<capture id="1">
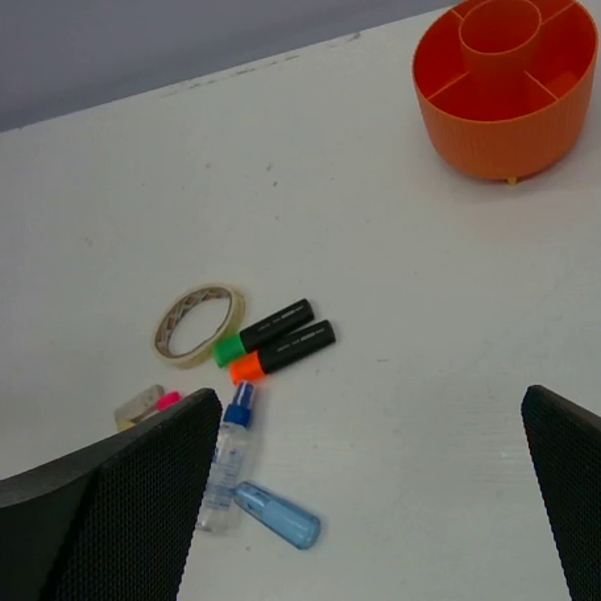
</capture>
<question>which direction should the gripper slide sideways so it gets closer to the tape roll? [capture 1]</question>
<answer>left</answer>
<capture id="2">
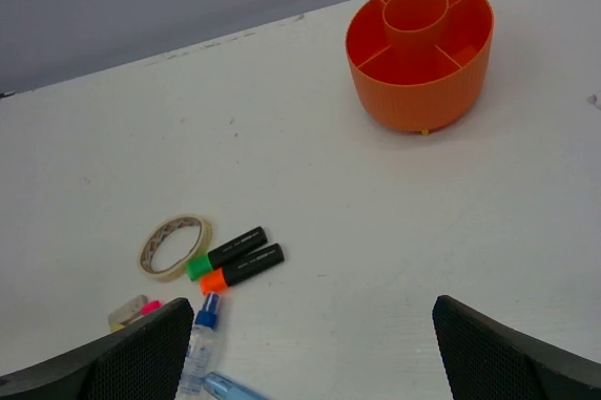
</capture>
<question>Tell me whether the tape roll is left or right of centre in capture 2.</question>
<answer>left</answer>
